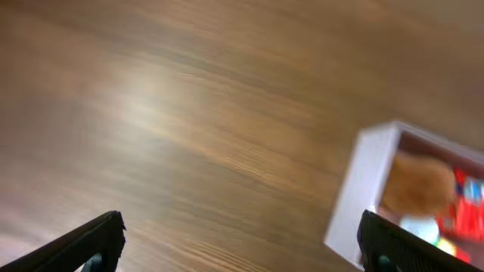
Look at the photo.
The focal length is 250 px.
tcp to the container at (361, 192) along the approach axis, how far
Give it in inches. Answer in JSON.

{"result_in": 7.5}

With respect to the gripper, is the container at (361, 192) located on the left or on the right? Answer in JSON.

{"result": "right"}

